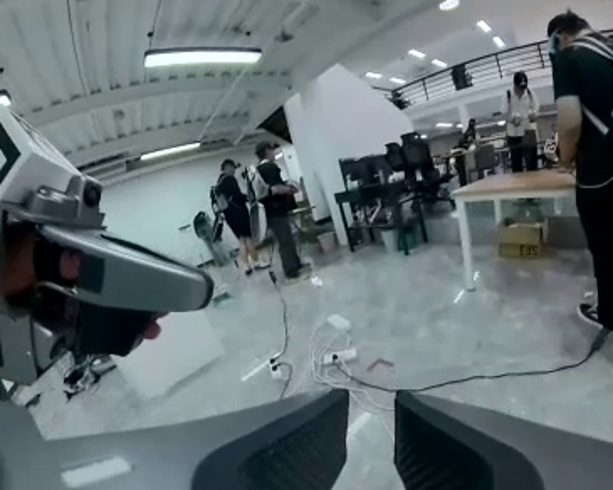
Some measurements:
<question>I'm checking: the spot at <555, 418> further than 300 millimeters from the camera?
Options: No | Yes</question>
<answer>Yes</answer>
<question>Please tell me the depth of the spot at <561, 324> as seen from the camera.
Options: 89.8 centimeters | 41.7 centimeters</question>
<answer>89.8 centimeters</answer>
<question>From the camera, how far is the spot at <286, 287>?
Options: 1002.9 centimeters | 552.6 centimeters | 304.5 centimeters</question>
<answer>304.5 centimeters</answer>
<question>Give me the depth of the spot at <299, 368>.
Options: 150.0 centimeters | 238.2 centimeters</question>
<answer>150.0 centimeters</answer>
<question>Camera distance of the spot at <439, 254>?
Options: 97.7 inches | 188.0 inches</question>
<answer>97.7 inches</answer>
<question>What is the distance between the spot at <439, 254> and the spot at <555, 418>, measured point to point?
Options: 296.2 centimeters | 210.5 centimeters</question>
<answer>210.5 centimeters</answer>
